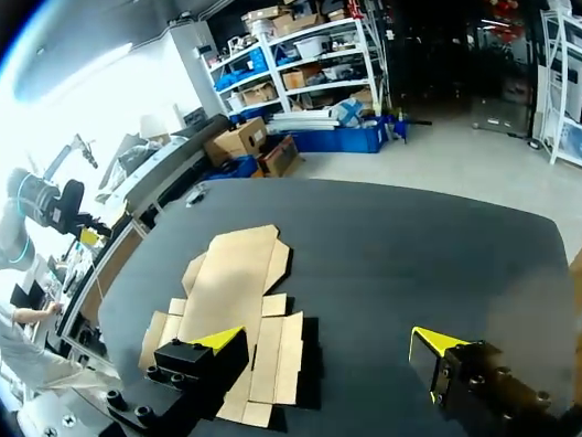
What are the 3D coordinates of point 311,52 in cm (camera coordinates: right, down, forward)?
(13.8, -183.2, 206.9)

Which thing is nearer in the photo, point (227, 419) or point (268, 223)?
point (227, 419)

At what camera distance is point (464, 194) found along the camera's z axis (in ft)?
4.43

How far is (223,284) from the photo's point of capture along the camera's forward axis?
44.1 cm

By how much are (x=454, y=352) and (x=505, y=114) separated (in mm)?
3598

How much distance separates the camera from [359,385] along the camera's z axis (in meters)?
0.22

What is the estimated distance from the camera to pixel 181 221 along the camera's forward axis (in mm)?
736

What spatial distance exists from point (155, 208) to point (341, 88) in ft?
8.09

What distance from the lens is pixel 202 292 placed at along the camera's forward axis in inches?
17.44

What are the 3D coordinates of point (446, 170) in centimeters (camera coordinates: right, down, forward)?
(129.5, -44.8, 161.8)

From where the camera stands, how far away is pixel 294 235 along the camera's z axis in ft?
1.56

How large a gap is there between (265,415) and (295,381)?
0.07 metres

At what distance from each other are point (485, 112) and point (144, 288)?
396.8cm

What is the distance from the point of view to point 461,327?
0.22 meters

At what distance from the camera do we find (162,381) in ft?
0.21

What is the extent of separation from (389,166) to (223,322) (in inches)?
75.99

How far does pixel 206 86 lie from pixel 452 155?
3.49 meters

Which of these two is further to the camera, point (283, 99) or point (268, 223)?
point (283, 99)

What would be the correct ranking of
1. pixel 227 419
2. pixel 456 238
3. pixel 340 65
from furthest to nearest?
pixel 340 65
pixel 456 238
pixel 227 419

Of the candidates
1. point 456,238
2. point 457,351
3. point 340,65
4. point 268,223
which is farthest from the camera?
point 340,65

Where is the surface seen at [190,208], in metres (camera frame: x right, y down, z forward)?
(-0.365, -0.044, 0.783)

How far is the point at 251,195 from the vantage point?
667 millimetres

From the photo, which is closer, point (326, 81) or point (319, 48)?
point (319, 48)
